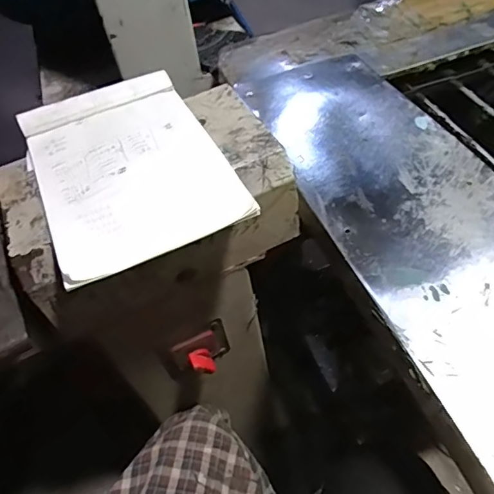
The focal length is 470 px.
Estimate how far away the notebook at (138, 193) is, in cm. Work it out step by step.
Opposite edges: (58, 268), (258, 203)
True span: about 22.5 cm
Apparent span = sqrt((258 - 58)^2 + (268 - 203)^2) = 210 px
Distance = focal length * true span / apparent span = 470 * 22.5 / 210 = 50.4 cm
